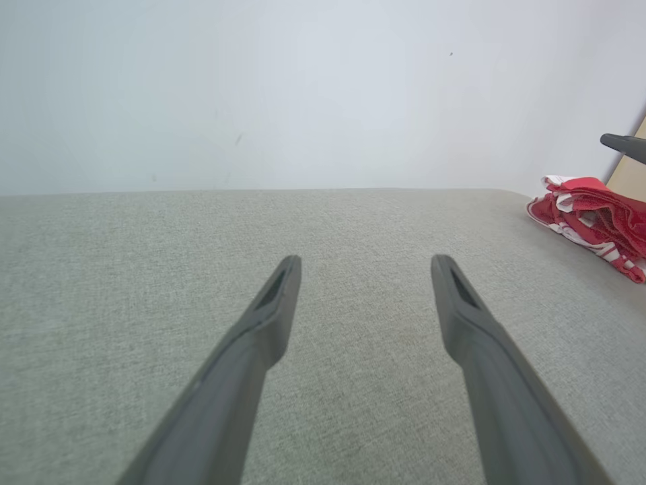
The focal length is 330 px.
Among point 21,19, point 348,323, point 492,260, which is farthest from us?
point 21,19

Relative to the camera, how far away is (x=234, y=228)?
27.1 centimetres

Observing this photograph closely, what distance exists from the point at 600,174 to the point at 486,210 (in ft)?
3.084

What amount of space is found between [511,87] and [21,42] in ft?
2.713

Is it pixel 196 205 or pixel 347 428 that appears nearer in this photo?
pixel 347 428

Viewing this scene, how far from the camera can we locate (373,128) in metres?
0.604

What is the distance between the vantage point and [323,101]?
1.788 ft

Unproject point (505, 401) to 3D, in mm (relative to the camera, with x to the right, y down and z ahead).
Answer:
(33, 29, 57)

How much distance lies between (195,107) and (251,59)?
106 mm

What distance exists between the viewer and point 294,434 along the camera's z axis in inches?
5.44

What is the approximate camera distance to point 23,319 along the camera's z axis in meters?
0.168

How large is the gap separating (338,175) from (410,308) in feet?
1.475

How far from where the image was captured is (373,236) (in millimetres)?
294

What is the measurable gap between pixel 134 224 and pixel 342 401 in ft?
0.654

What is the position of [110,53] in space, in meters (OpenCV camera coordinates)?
(-0.263, -0.235, 0.418)

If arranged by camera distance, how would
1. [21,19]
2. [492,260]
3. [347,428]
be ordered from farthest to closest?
[21,19]
[492,260]
[347,428]

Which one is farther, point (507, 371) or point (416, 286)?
point (416, 286)

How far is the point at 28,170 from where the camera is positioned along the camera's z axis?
0.451m

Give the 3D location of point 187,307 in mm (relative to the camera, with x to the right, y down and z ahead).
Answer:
(-73, 35, 188)

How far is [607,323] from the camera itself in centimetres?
24.1

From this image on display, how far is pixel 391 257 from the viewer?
26.5 centimetres

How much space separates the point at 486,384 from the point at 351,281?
168 mm

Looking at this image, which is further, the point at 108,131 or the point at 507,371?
the point at 108,131
